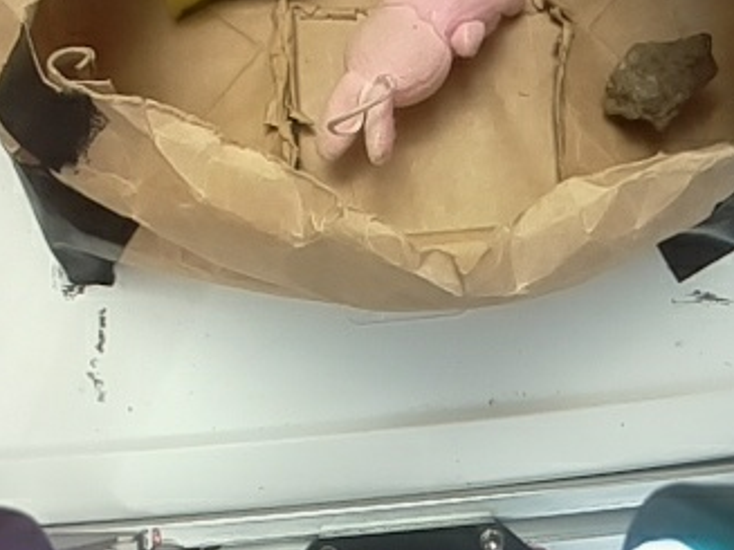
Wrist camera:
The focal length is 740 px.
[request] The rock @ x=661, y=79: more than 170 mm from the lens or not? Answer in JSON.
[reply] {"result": true}
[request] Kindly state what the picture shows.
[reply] The picture shows a brown paper container on a white surface, holding a pink figure-like object, a rock and a partly visible yellow item.
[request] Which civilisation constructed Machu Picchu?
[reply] Machu Picchu was constructed by the Inca civilisation.
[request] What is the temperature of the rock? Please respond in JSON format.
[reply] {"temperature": null, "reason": "The temperature of the rock cannot be determined from a photo."}
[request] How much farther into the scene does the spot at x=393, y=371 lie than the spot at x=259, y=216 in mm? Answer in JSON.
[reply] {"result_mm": 119}
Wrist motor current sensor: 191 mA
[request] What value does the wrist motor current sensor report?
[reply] 191 mA
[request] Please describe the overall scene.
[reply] An open brown paper container, with black tape on its outside, rests on a white surface bearing a few dark marks. Inside it are a pink object with rounded limbs, a rough greyish-brown rock and part of something yellow. Parts of some equipment are visible along the bottom edge of the view.
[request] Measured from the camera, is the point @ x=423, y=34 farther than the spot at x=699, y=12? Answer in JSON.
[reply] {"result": false}
